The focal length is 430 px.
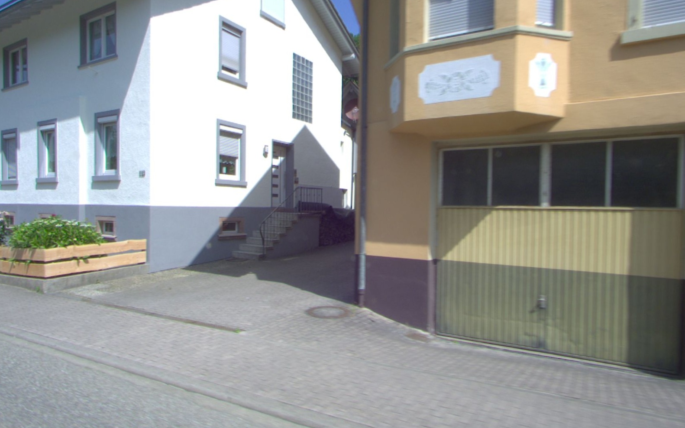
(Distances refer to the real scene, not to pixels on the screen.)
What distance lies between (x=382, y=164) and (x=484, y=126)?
1700mm

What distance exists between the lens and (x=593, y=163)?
566cm

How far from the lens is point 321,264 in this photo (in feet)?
37.6

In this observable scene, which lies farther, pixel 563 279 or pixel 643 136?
pixel 563 279

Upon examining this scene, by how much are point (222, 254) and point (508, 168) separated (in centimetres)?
874

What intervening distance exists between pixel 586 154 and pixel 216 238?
31.5ft

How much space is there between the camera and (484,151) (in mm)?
6359

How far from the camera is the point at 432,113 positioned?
597 centimetres

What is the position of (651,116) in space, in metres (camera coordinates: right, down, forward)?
(3.67, -1.11, 5.09)

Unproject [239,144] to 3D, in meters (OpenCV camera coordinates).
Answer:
(-3.19, -2.05, 13.14)

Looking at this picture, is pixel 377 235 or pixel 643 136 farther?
pixel 377 235

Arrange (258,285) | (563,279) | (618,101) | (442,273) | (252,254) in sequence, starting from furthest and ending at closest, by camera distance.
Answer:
1. (252,254)
2. (258,285)
3. (442,273)
4. (563,279)
5. (618,101)

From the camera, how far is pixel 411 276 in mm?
6650

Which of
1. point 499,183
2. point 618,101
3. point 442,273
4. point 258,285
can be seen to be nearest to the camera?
point 618,101

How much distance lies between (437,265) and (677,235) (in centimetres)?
303

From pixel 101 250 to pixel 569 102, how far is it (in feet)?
31.0

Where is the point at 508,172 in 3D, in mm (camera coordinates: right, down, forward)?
(2407, -571, 6177)

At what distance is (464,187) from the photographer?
21.3ft

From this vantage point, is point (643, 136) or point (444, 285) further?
point (444, 285)

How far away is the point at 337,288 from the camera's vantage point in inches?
340

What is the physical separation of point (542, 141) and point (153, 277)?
28.3 feet

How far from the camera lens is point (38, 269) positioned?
340 inches

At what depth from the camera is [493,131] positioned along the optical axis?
19.7ft
